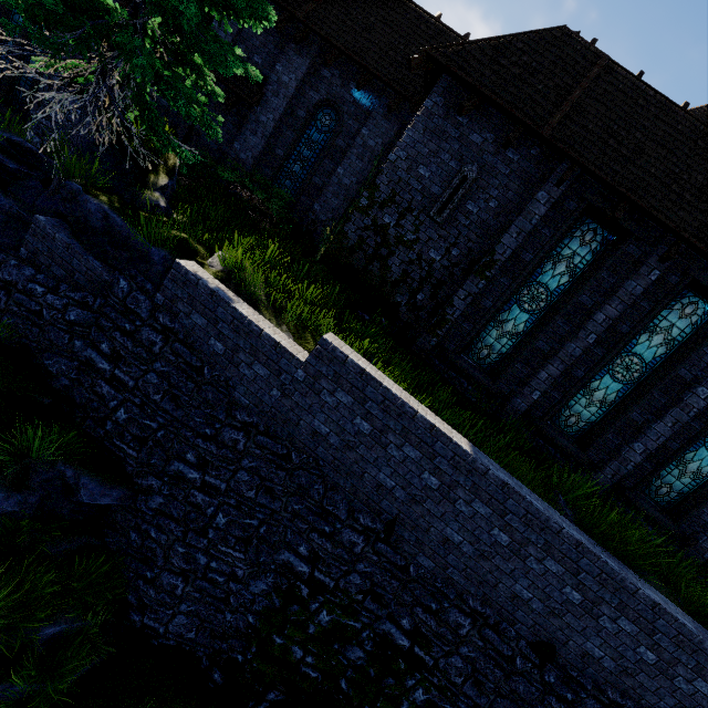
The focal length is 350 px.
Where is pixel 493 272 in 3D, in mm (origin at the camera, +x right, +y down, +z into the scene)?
(3620, -2103, 9156)

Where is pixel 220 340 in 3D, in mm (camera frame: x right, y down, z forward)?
(-2459, -255, 6531)

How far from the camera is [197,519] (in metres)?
6.79

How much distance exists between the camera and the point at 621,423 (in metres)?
9.23

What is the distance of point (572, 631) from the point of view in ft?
19.9

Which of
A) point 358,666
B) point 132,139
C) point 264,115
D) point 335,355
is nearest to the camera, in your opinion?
point 335,355

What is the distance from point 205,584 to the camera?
6785mm

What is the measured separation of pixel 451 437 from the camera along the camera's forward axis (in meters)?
5.95

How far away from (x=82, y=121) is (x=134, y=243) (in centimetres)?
305

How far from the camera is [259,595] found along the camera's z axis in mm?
6730

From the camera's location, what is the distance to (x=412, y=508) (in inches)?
248

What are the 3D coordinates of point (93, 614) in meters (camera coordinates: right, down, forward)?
(-4.77, 4.77, 6.49)

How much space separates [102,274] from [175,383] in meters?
2.54

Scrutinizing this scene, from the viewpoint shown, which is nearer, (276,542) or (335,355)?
(335,355)

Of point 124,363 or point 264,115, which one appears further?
point 264,115

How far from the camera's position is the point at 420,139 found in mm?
9367

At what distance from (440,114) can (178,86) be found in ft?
20.3

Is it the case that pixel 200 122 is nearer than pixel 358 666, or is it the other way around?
pixel 358 666

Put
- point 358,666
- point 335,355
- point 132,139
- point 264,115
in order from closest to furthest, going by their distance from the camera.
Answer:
point 335,355, point 358,666, point 132,139, point 264,115

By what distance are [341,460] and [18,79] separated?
53.8ft

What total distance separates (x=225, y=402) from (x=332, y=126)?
10925 millimetres

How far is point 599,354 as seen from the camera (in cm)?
917

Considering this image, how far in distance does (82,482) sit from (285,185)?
11390 millimetres
